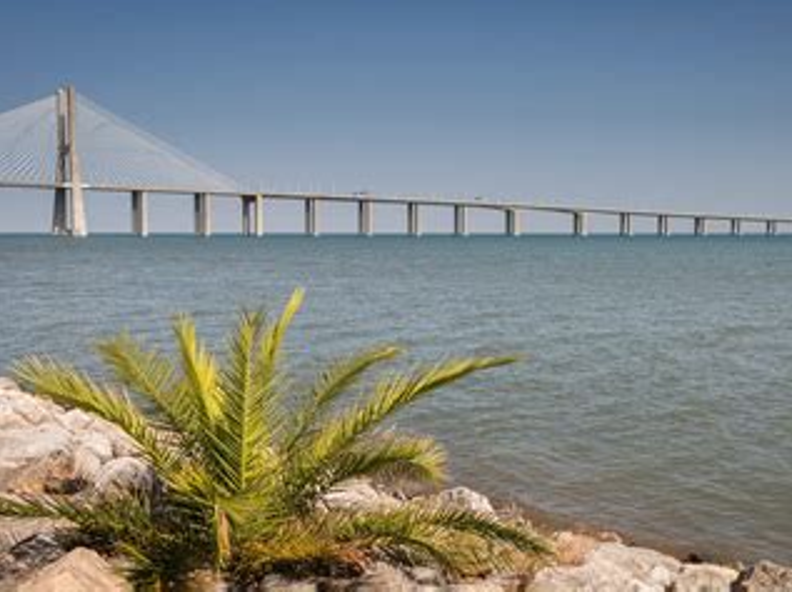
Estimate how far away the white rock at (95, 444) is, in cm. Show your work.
Edges: (77, 434), (114, 457)
Actual span ≈ 37.0 cm
Apparent span = sqrt((114 - 77)^2 + (457 - 434)^2) = 44 px
Focal length ≈ 880 px
Depth = focal length * actual span / apparent span = 880 * 37.0 / 44 = 740.0 cm
